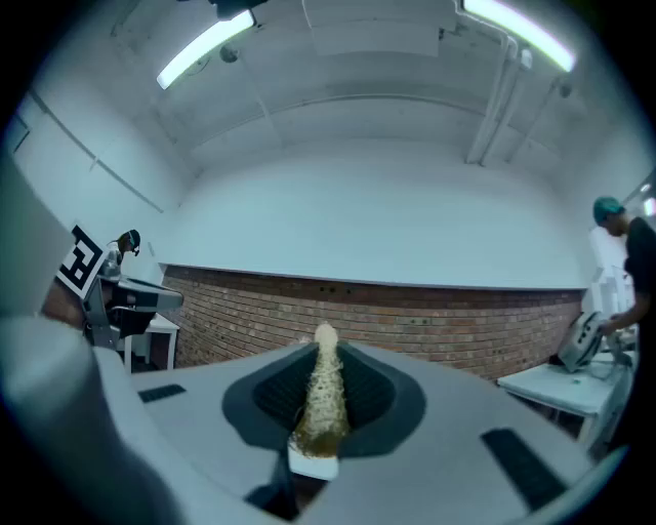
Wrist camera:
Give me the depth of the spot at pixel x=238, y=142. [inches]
60.6

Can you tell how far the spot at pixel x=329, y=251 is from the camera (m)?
1.041

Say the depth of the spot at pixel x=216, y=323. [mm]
1137

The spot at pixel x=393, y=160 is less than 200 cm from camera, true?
yes

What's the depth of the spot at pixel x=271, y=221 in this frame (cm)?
122.3

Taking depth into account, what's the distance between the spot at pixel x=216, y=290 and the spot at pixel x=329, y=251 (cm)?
112.3

